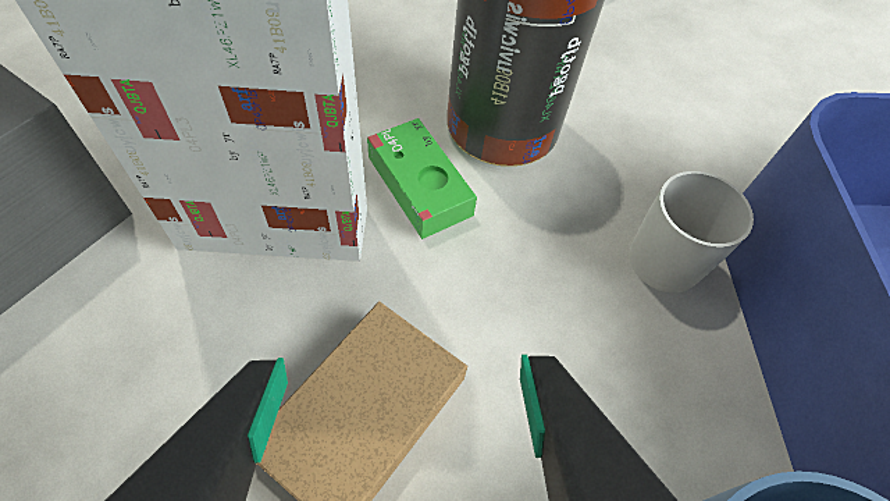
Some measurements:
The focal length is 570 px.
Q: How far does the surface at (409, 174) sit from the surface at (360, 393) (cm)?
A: 11.5
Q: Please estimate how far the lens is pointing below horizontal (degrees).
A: 58
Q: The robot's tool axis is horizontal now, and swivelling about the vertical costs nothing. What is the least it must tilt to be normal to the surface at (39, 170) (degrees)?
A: 0
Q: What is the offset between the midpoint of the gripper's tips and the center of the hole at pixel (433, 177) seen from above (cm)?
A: 13.0
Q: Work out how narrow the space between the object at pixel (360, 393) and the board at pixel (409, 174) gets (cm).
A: 4.8
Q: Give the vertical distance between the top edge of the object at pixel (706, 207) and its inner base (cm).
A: 3.9
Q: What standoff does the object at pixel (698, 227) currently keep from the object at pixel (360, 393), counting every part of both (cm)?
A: 10.4
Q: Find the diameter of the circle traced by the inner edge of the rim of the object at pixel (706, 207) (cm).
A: 3.8
